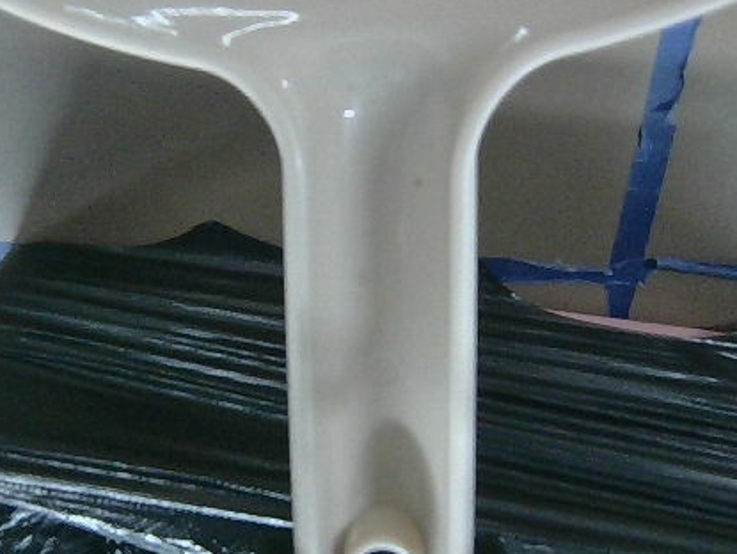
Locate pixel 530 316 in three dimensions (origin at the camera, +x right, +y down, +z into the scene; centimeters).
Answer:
(5.0, 1.2, 25.8)

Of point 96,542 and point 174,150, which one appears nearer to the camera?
point 96,542

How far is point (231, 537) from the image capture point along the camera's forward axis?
185 millimetres

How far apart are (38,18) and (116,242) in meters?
0.15

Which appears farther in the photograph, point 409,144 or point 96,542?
point 96,542

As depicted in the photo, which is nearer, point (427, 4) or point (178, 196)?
point (427, 4)

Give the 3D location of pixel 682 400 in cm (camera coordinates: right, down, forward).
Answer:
(8.6, 3.4, 23.1)

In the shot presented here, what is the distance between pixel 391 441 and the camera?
5.10 inches

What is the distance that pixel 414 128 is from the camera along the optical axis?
120 millimetres

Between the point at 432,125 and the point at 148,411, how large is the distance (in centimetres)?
11.5

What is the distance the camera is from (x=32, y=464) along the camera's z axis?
182mm

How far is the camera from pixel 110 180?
0.25m

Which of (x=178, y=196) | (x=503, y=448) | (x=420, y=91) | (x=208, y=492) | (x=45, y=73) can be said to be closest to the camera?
(x=420, y=91)

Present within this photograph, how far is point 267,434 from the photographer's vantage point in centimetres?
19.8

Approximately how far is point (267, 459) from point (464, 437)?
0.08 metres

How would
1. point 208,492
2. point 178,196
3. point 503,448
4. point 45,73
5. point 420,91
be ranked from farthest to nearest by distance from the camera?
1. point 178,196
2. point 45,73
3. point 503,448
4. point 208,492
5. point 420,91

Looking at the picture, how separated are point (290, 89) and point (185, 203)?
14.3 centimetres

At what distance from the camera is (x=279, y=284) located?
0.812 ft

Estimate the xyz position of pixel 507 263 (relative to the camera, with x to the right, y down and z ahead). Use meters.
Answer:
(0.044, -0.004, 0.266)

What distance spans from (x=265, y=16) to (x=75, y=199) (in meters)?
0.15

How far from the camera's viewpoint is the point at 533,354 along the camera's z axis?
239 millimetres

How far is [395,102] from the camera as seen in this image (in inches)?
4.77

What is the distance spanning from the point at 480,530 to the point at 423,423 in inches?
2.78
